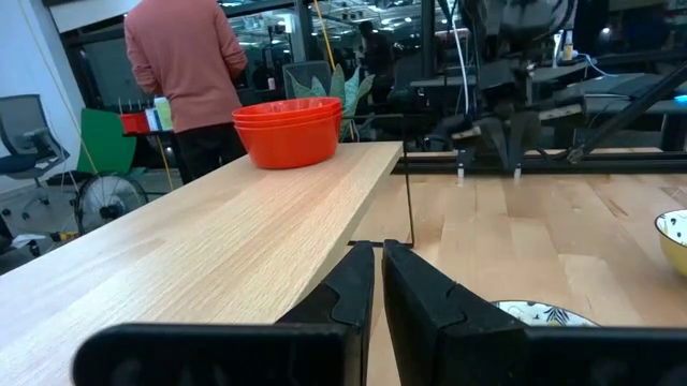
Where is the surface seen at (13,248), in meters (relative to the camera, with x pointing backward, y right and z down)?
(-2.569, -2.487, 0.387)

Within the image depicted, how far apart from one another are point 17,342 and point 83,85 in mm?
5282

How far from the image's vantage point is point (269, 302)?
6.53 inches

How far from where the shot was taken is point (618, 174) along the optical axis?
0.667 meters

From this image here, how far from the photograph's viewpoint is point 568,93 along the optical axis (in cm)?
45.2

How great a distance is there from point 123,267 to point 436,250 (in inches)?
13.97

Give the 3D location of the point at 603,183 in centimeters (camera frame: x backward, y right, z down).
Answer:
(-62.8, 47.0, -2.3)

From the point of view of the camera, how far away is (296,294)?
0.555 ft

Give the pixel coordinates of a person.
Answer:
(188, 75)

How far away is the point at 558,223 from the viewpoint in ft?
1.660

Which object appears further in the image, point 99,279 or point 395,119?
point 395,119

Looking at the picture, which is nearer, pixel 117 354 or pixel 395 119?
pixel 117 354

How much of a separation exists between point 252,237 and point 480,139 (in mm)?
409

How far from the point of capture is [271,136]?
0.349 meters

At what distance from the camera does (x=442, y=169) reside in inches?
29.72

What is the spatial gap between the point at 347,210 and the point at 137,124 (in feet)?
10.867

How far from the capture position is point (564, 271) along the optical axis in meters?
0.392

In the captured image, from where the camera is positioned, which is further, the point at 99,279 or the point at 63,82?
the point at 63,82
